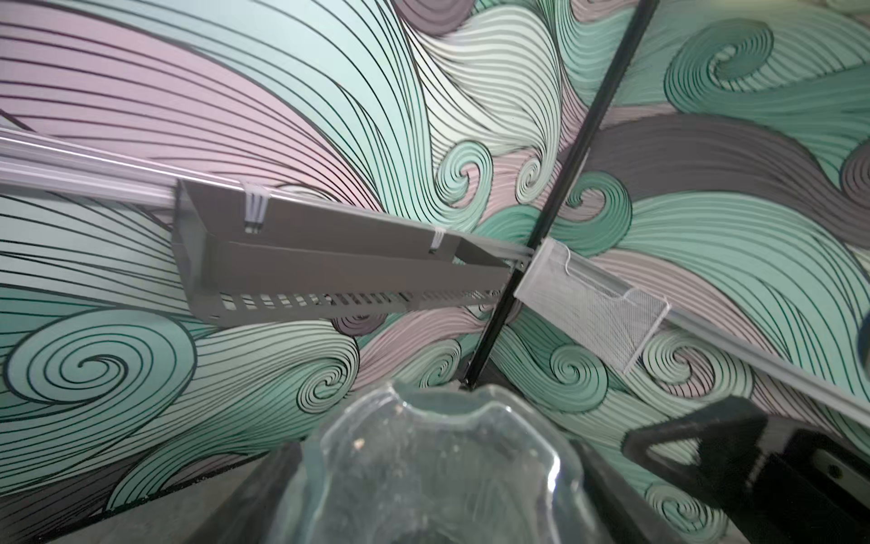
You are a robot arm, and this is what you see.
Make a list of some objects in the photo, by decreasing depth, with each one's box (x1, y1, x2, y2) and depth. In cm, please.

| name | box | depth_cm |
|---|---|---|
| white mesh basket | [515, 238, 671, 374] | 61.2 |
| gray hanging basket | [173, 180, 510, 326] | 20.7 |

